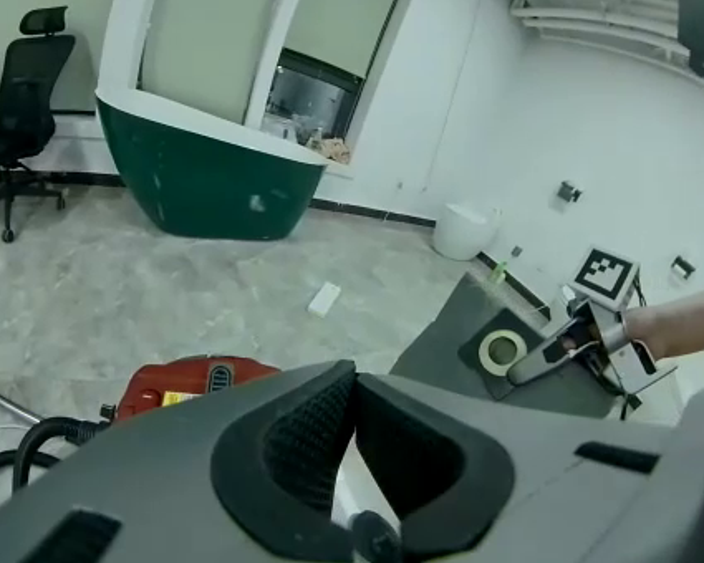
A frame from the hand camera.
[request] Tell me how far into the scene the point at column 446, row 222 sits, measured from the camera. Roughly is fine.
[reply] 212 centimeters
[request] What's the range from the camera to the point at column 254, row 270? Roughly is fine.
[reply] 119 centimeters
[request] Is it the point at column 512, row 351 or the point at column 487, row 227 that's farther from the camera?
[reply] the point at column 487, row 227
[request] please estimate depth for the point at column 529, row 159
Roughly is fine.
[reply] 195 centimeters
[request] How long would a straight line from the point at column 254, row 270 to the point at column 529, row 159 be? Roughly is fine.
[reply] 257 centimeters
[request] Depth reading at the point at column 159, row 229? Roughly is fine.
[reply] 115 centimeters
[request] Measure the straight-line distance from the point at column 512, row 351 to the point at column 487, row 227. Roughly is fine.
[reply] 217 centimeters
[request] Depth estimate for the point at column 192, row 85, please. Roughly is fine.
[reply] 122 centimeters
